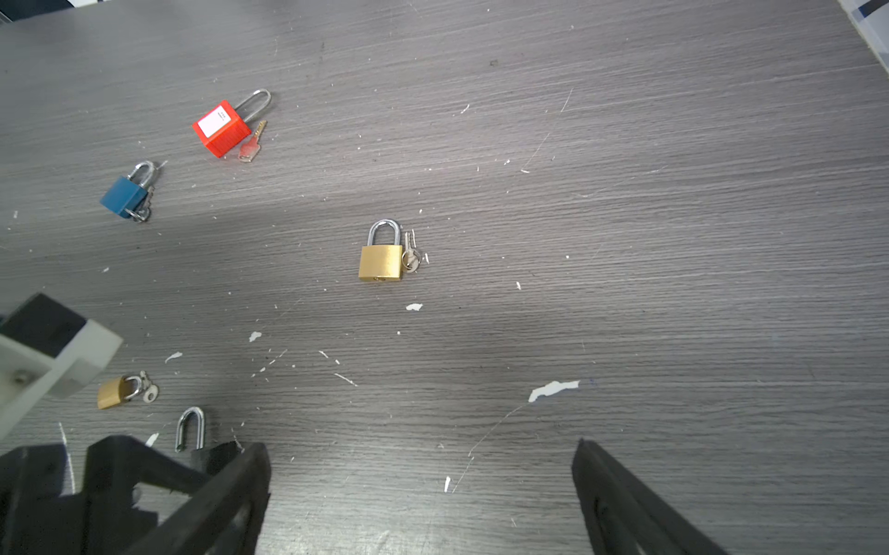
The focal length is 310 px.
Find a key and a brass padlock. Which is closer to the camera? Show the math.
Key: pixel (251, 147), depth ≈ 33.3 cm
Brass padlock: pixel (381, 257), depth ≈ 25.5 cm
Compare the depths: 25.5 < 33.3
Closer to the camera: brass padlock
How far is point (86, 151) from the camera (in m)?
0.38
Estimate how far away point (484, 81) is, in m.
0.31
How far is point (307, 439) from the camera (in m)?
0.23
